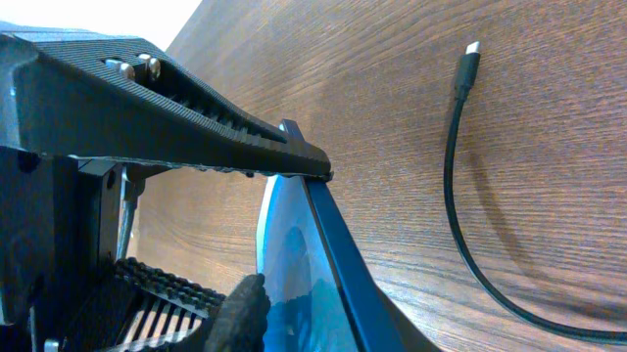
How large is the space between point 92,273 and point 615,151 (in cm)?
21.9

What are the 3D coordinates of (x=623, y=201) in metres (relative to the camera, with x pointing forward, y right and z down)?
(0.125, 0.124, 0.011)

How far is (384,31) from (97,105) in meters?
0.211

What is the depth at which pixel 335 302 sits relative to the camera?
0.233 ft

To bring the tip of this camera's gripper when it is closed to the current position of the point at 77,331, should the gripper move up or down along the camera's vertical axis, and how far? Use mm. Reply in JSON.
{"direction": "down", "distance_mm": 23}

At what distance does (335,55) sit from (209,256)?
0.324 m

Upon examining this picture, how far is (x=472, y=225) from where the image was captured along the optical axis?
0.169m

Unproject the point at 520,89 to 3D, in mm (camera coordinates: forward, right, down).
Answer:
(156, 104, -42)

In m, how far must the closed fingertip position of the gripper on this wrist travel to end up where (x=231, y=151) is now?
0.047

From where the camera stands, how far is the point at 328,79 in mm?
273

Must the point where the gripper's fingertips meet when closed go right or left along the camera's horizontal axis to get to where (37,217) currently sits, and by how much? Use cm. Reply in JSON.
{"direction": "left", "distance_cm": 6.7}

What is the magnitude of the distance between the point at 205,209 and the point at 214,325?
430 mm

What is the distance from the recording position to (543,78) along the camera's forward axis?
14.9 centimetres

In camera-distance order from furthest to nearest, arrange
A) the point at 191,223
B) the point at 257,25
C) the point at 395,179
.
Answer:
the point at 191,223
the point at 257,25
the point at 395,179

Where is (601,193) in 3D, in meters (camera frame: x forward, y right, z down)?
(0.130, 0.120, 0.008)

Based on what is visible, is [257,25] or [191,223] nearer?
[257,25]

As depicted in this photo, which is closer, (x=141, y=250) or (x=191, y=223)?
(x=191, y=223)

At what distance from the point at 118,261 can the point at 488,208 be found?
18.5 centimetres

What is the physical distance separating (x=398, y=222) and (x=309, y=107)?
0.456 feet

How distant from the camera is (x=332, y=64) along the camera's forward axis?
270 mm

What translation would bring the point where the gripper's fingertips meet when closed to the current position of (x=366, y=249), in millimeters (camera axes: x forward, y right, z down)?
(130, 40, 18)

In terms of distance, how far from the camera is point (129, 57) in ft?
0.284

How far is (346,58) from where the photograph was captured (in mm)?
258

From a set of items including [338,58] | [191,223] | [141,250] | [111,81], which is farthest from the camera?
[141,250]

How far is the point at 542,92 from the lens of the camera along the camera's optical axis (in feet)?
0.490

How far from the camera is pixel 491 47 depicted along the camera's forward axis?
169mm

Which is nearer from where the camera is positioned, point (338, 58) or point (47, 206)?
point (47, 206)
